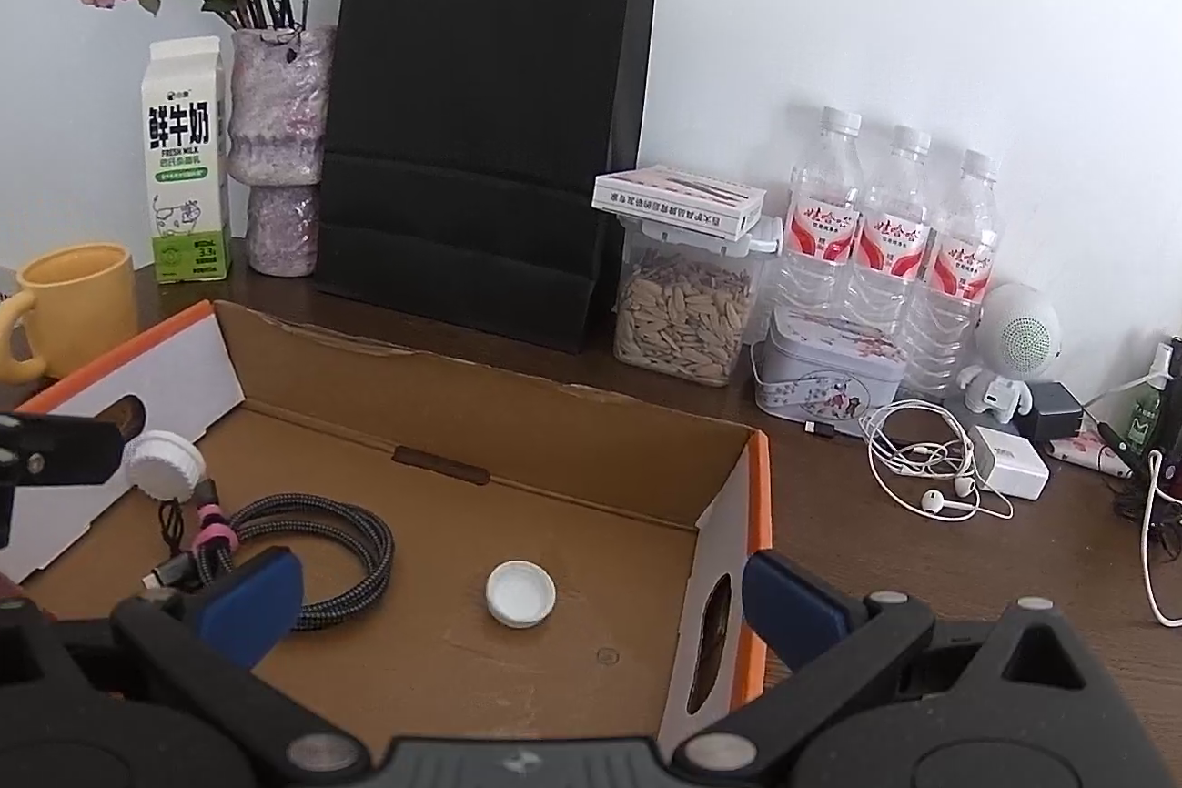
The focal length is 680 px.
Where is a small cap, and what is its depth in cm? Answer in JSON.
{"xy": [520, 592], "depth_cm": 29.4}
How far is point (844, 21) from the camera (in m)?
0.45
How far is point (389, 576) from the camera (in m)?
0.30
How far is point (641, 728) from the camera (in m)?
0.24
